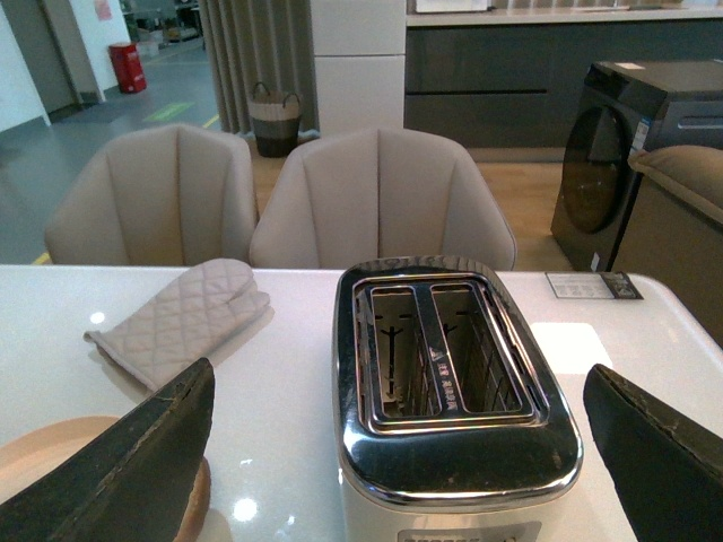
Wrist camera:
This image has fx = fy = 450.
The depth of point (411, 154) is 87.1 centimetres.
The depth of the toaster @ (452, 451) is 26.1 centimetres.
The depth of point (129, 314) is 67.8 centimetres.
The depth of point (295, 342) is 62.2 centimetres.
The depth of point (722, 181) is 118.9 centimetres.
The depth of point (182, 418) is 8.2 centimetres.
